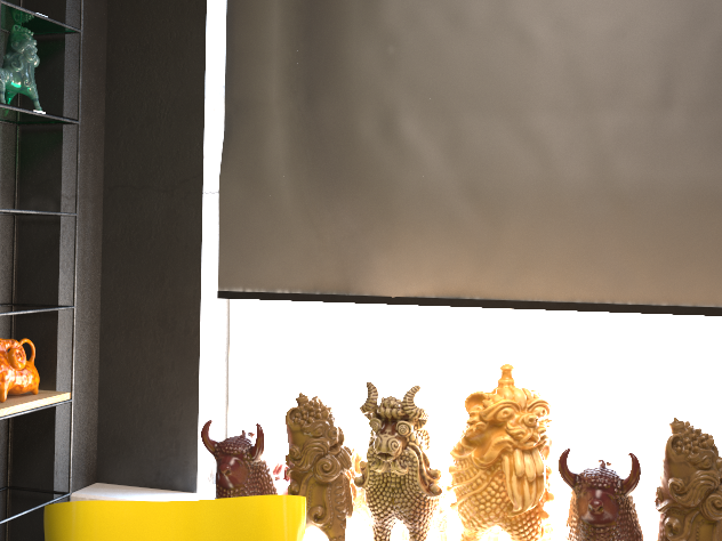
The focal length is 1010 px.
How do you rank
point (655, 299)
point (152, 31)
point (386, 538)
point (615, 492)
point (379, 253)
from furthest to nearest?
point (152, 31) → point (379, 253) → point (655, 299) → point (386, 538) → point (615, 492)

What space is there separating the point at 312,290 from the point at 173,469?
0.89 metres

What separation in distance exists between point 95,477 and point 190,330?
0.71 metres

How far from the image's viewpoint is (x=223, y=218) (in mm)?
3813

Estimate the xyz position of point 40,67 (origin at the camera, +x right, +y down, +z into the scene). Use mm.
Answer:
(-1201, -759, 3691)

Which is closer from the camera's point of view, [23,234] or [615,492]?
[615,492]

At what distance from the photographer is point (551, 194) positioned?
3.47 m

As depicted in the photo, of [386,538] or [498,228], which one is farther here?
[498,228]

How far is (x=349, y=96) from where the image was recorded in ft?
11.9

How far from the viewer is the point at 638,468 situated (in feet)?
9.03

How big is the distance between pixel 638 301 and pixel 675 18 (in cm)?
95

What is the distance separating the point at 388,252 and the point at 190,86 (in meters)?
1.02

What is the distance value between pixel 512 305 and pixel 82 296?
1.62 metres

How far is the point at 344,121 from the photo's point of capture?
12.0ft

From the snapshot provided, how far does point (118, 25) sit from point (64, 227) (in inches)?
33.8

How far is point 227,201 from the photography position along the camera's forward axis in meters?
3.80

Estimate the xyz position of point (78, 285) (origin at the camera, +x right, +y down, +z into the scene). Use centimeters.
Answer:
(-108, 6, 381)

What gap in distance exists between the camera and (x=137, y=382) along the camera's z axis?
12.9 feet

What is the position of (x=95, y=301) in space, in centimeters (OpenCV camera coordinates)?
(-104, 12, 393)

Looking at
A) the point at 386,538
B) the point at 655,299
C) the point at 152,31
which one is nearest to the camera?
the point at 386,538

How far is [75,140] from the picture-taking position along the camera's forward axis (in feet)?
12.3

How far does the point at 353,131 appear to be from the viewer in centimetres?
364

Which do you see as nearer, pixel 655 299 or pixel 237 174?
pixel 655 299
